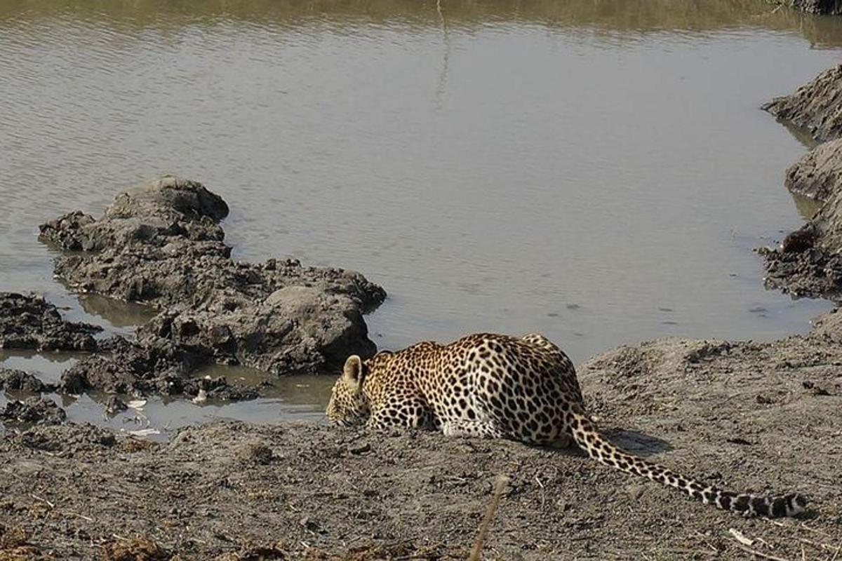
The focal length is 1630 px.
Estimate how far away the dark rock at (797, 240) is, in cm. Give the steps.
Edge pixels: (781, 251), (818, 230)
True size ≈ 37.4 cm
Size in the image = √((818 − 781)² + (251 − 230)²) = 43 px
Distance = focal length × true size / size in the image = 1630 × 37.4 / 43 = 1417.7 cm
